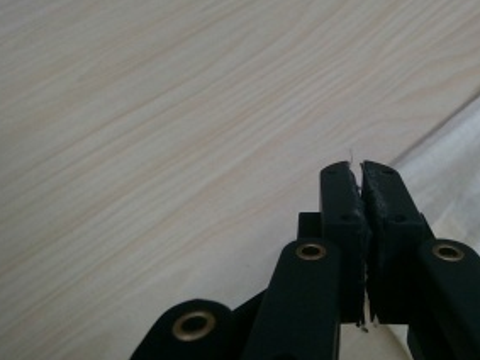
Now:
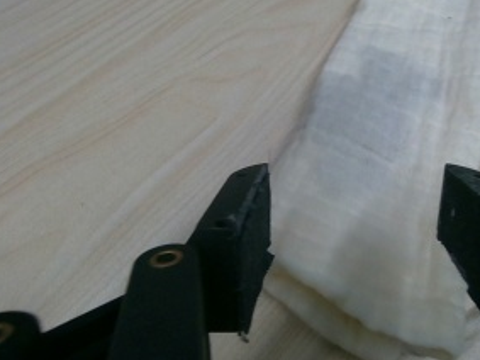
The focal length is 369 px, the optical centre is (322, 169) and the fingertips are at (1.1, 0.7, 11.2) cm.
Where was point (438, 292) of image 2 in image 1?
out of view
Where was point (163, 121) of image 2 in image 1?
[312, 198]
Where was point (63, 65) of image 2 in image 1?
[232, 143]
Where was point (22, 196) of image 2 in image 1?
[203, 253]
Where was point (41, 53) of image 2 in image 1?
[216, 133]
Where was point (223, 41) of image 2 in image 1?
[360, 129]
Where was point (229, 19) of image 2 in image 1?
[365, 109]
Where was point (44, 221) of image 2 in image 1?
[219, 277]
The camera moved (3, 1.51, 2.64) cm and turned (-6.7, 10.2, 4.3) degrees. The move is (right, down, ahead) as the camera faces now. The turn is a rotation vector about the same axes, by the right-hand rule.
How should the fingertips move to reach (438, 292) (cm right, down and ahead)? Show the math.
In image 1: out of view, so can't triangulate
Estimated depth ≈ 12.8 cm
Right of the camera = (x - centre x) × depth / focal length = (438 - 322) × 12.8 / 369 = 4.0 cm
Down from the camera = (y - centre y) × depth / focal length = (292 - 169) × 12.8 / 369 = 4.3 cm
From the fingertips = (right, down, depth) - fingertips = (4.0, 4.3, 12.8) - (1.1, 0.7, 11.2) = (2.9, 3.6, 1.6) cm
Between the fingers? no
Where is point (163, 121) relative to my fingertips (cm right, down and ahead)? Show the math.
In image 1: (312, 198)
Lens distortion: small
Corrected for the turn = (312, 198) rotated by (6.7, -10.2, -4.3) degrees = (246, 158)
Disparity in x = 246 - 163 = 83 px
Pixels from centre = 246 - 322 = -76 px
Depth = (focal length × move right - pixels from centre × move ahead) / disparity = (369 × 3 - (-76) × 2.64) / 83 = (1107 - (-200.64)) / 83 = 1307.64 / 83 = 15.8 cm
Right of the camera = (x - centre x) × depth / focal length = (163 - 322) × 15.8 / 369 = -6.8 cm
Down from the camera = (y - centre y) × depth / focal length = (121 - 169) × 15.8 / 369 = -2.1 cm
From the fingertips = (right, down, depth) - fingertips = (-6.8, -2.1, 15.8) - (1.1, 0.7, 11.2) = (-7.9, -2.8, 4.6) cm
Between the fingers? no
